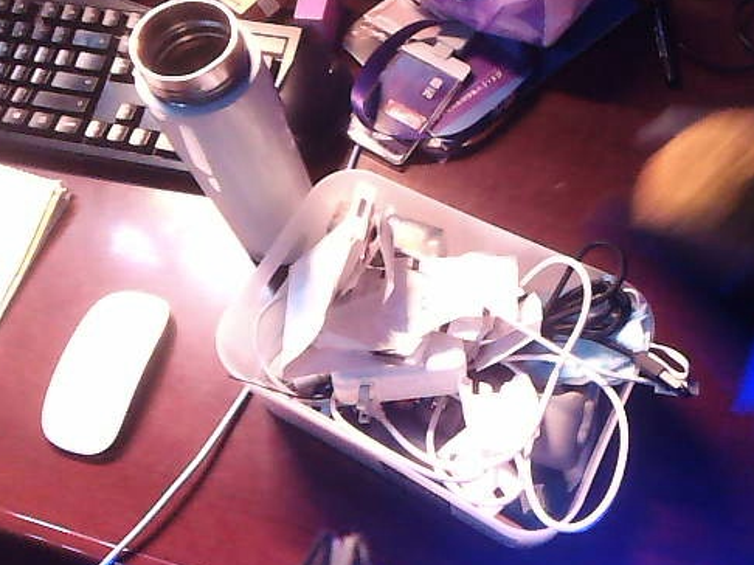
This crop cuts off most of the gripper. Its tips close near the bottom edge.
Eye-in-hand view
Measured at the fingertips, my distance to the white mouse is forty-four centimetres.
